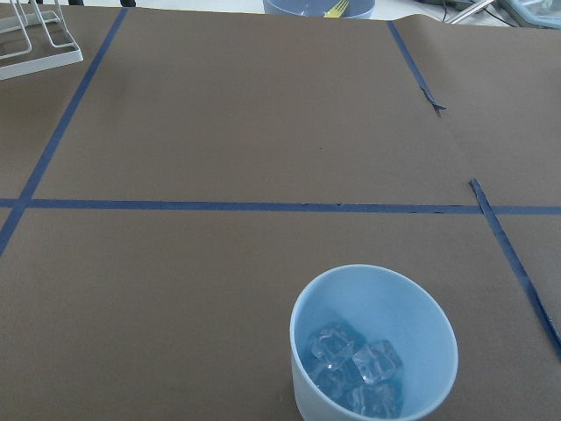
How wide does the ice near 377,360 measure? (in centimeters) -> Approximately 2.3cm
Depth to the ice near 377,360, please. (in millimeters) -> Approximately 236mm
